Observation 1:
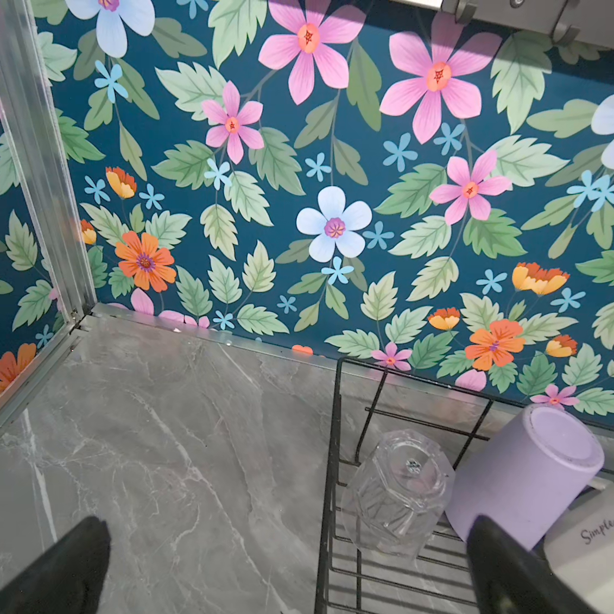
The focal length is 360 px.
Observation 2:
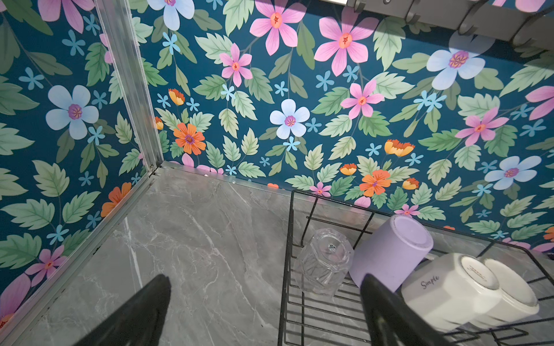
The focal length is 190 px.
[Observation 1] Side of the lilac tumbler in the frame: right.
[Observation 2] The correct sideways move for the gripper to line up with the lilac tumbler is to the right.
